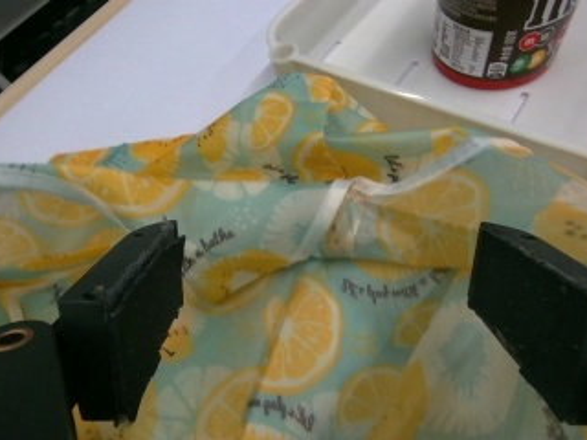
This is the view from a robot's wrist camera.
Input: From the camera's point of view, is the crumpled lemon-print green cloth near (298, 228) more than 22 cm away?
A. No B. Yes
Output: A. No
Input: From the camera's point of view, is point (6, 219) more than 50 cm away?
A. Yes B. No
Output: B. No
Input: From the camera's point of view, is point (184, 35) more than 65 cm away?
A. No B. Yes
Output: A. No
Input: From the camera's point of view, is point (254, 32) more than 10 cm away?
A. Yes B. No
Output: A. Yes
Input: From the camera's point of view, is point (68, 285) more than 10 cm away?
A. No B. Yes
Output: B. Yes
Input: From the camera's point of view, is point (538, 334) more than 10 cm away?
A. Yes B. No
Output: B. No
